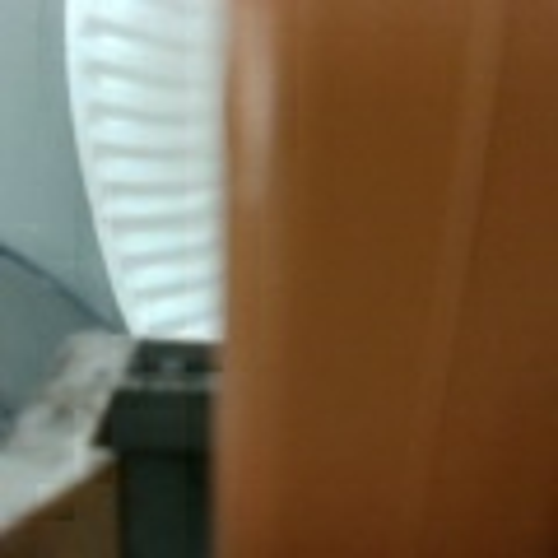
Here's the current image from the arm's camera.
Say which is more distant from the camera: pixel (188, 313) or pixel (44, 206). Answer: pixel (44, 206)
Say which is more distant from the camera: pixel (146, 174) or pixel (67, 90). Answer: pixel (67, 90)
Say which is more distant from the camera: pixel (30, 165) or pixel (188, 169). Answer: pixel (30, 165)
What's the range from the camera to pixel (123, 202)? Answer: 165 mm
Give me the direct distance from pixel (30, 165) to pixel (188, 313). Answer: 81 mm
